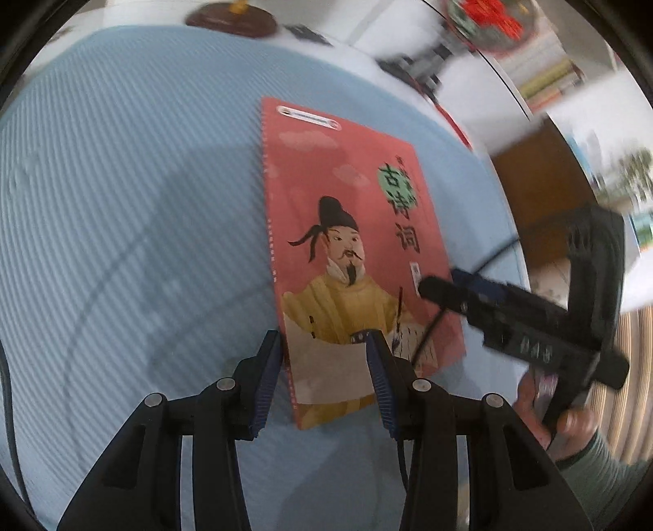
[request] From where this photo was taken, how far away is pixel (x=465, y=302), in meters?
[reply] Roughly 0.120 meters.
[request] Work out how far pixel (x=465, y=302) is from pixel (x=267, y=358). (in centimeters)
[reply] approx 10.4 centimeters
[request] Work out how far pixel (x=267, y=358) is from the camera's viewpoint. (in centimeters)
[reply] About 9.8 centimeters from the camera.
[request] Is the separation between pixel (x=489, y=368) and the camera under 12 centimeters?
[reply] no
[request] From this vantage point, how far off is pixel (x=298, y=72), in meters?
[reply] Maybe 0.210 meters.
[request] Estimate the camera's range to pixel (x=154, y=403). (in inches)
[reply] Approximately 2.4 inches.
